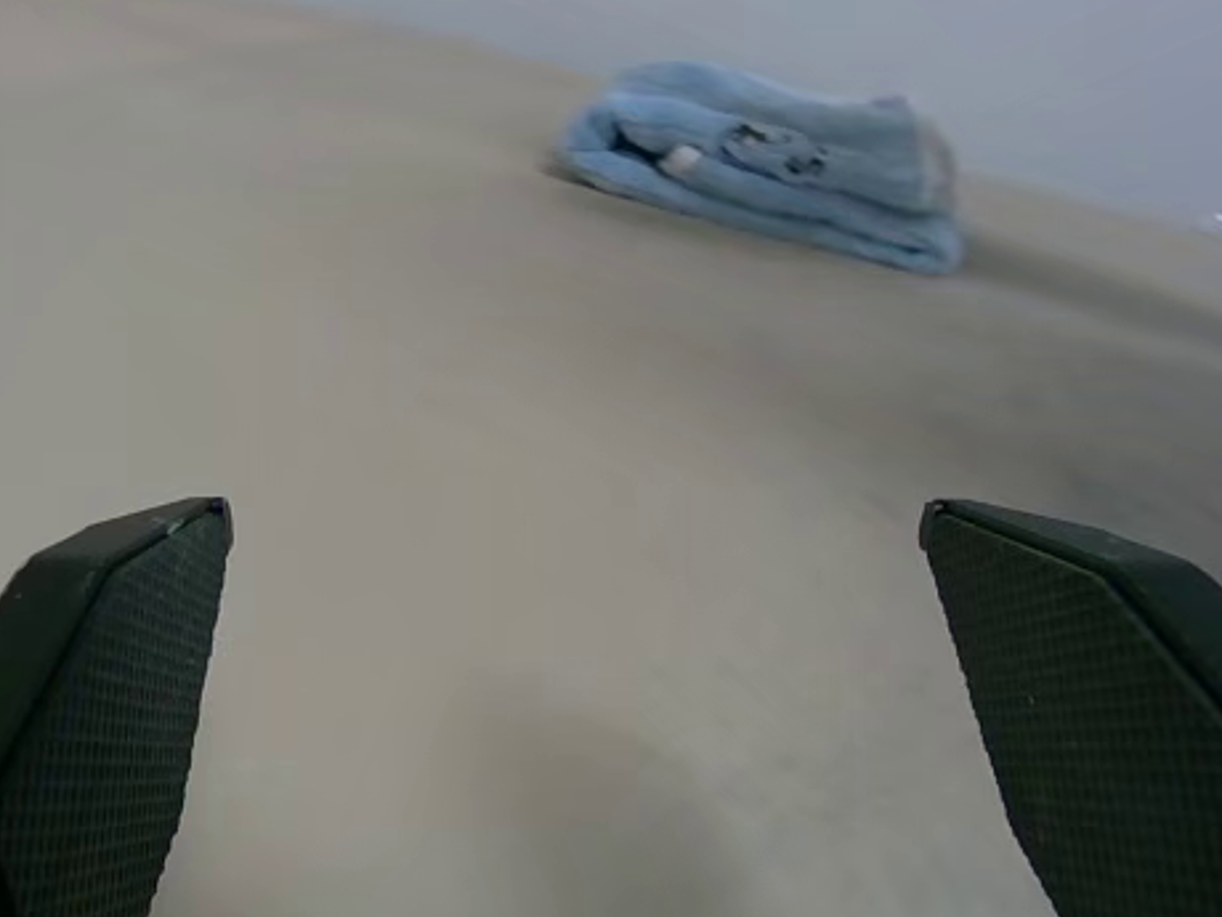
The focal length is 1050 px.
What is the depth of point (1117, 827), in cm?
7.3
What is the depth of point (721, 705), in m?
0.179
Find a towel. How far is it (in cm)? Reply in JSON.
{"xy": [761, 166], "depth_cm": 46.8}
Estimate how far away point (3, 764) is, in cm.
6.0
